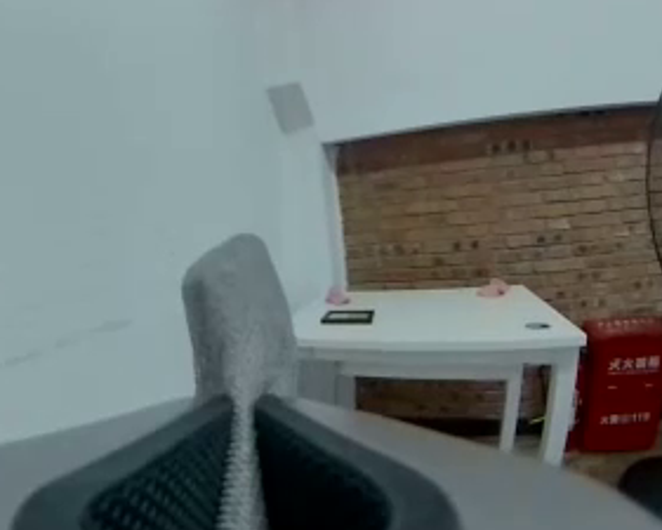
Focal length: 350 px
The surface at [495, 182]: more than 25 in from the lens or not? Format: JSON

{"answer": true}

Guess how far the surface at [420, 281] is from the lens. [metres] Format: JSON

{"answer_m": 1.634}

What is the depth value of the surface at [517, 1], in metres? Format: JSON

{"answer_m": 1.245}

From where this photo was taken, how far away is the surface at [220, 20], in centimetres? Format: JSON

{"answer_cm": 98.1}

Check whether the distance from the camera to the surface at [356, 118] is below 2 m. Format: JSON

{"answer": true}

